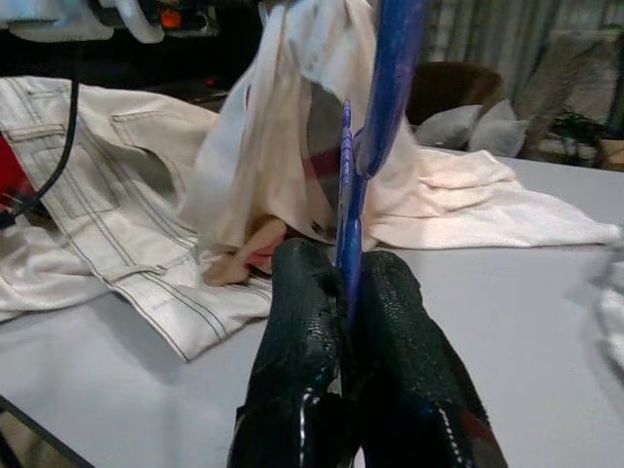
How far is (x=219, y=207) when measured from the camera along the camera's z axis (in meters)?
0.293

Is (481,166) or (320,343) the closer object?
(320,343)

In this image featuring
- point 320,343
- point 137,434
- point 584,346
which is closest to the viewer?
point 320,343

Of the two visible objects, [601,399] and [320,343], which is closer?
[320,343]

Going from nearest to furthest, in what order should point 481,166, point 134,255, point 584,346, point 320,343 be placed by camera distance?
point 320,343 < point 584,346 < point 134,255 < point 481,166

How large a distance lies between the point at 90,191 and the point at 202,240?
6.58 inches

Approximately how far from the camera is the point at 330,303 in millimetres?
69

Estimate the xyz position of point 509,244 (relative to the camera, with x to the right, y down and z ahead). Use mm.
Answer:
(210, 11, 412)

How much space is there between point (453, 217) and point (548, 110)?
992mm

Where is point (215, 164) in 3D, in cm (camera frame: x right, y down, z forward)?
(-7.0, -5.1, 28.8)

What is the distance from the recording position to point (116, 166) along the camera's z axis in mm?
409

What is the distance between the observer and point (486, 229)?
0.432 m

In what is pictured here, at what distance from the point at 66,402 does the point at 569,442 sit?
1.028 ft

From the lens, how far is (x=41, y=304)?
32.1 centimetres

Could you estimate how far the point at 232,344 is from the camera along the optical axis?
0.293 metres

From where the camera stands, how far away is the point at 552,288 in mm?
356

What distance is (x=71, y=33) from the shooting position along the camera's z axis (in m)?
0.234

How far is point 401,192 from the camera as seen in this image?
1.441ft

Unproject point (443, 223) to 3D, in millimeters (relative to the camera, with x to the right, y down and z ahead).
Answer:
(144, -10, 427)

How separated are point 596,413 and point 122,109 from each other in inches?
20.15

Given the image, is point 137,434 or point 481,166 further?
point 481,166

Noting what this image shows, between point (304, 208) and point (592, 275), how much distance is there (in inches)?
11.29

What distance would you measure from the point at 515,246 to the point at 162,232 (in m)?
0.369
